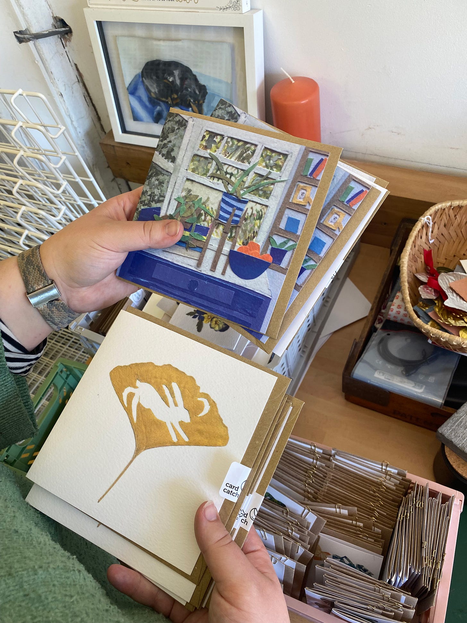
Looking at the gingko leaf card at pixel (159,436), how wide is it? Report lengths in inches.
~6.7in

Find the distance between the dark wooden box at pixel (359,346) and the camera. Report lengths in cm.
~56.7cm

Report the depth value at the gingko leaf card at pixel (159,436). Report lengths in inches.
~16.0in

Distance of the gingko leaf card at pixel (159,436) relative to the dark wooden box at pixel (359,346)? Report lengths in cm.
~27.3cm

